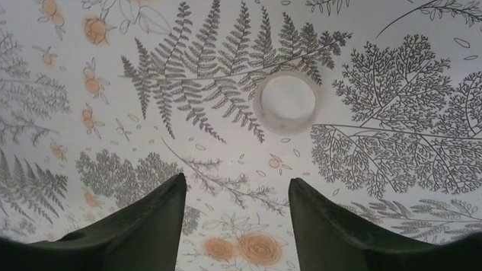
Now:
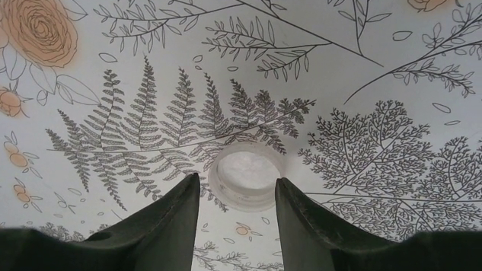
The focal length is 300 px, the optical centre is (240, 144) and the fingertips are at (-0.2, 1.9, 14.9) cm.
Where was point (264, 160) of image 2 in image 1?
[302, 89]
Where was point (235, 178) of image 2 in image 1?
[275, 107]
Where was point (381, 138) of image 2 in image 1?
[406, 72]
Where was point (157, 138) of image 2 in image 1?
[213, 66]
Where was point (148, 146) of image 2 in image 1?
[204, 74]
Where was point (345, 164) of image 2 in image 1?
[372, 97]
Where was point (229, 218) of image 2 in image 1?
[264, 149]
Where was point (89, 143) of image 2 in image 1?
[154, 70]
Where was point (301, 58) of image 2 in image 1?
out of view
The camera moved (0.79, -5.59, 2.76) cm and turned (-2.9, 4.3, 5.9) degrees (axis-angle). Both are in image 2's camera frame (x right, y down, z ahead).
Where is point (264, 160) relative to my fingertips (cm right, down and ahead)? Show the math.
Same point in image 1: (302, 89)
Lens distortion: small
With the camera's turn undone = (302, 89) rotated by (2.9, -4.3, -5.9) degrees = (273, 69)
Shift in y = 69 - 160 = -91 px
Pixels from centre = 69 - 144 = -75 px
Depth = (focal length · move down - pixels from centre · move ahead) / shift = (300 · (-5.59) - (-75) · 2.76) / (-91) = (-1677 - (-207)) / (-91) = -1470 / (-91) = 16.2 cm
Right of the camera = (x - centre x) · depth / focal length = (264 - 240) · 16.2 / 300 = 1.3 cm
Down from the camera = (y - centre y) · depth / focal length = (160 - 144) · 16.2 / 300 = 0.9 cm
From the fingertips = (right, down, depth) - fingertips = (1.3, 0.9, 16.2) - (-0.2, 1.9, 14.9) = (1.5, -1.0, 1.3) cm
Is that point where the fingertips would close? no
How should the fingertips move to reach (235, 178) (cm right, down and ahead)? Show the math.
Same point in image 1: (275, 107)
Lens distortion: small
With the camera's turn undone = (275, 107) rotated by (2.9, -4.3, -5.9) degrees = (248, 89)
Shift in y = 89 - 178 = -89 px
Pixels from centre = 89 - 144 = -55 px
Depth = (focal length · move down - pixels from centre · move ahead) / shift = (300 · (-5.59) - (-55) · 2.76) / (-89) = (-1677 - (-151.8)) / (-89) = -1525.2 / (-89) = 17.1 cm
Right of the camera = (x - centre x) · depth / focal length = (235 - 240) · 17.1 / 300 = -0.3 cm
Down from the camera = (y - centre y) · depth / focal length = (178 - 144) · 17.1 / 300 = 1.9 cm
From the fingertips = (right, down, depth) - fingertips = (-0.3, 1.9, 17.1) - (-0.2, 1.9, 14.9) = (-0.1, 0.0, 2.2) cm
Is that point where the fingertips would close? maybe
